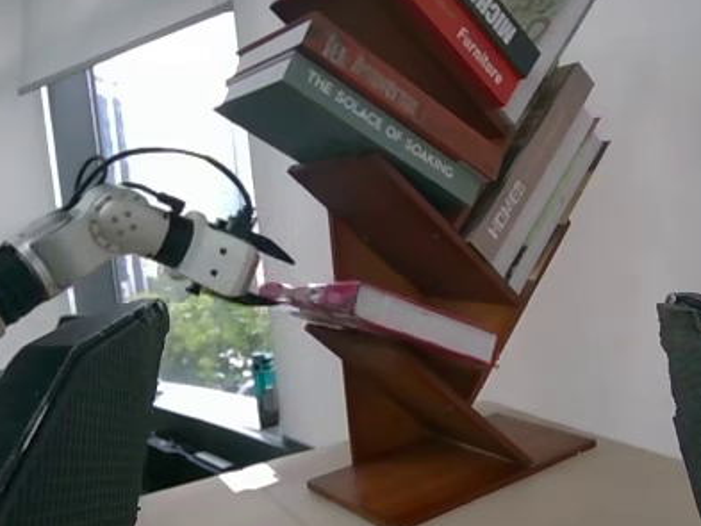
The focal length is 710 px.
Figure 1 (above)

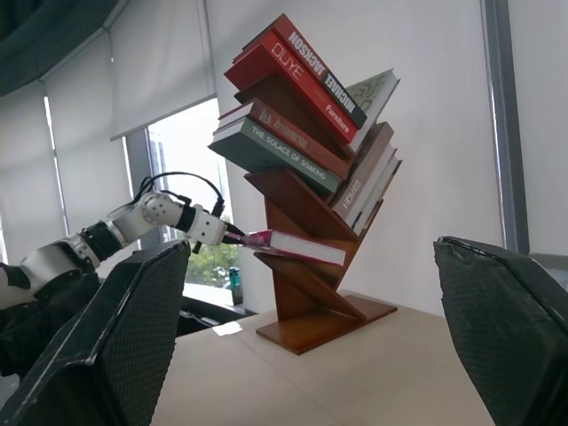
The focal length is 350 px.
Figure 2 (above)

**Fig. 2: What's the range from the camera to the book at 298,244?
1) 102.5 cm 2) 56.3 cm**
2

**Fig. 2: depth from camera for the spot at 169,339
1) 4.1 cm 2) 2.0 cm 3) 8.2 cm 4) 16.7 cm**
3

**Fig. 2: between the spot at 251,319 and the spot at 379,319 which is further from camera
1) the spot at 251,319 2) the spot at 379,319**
1

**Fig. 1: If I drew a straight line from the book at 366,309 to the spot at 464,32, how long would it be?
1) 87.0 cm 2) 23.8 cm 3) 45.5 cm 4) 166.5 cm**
2

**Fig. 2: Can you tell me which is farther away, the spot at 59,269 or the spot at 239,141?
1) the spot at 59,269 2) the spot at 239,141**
2

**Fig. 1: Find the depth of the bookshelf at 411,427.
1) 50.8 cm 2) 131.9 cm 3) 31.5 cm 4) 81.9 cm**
4

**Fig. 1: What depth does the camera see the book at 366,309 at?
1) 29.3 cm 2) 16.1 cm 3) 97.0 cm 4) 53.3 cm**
4

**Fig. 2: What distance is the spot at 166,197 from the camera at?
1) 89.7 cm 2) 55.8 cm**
2

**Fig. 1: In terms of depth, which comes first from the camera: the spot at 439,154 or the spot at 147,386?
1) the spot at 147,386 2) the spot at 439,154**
1

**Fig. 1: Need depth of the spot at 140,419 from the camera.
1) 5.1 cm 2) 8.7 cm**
2

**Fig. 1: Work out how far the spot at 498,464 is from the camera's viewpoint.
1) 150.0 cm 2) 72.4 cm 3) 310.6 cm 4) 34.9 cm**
2

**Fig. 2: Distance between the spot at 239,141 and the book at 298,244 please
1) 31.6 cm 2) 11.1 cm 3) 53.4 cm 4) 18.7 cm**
4

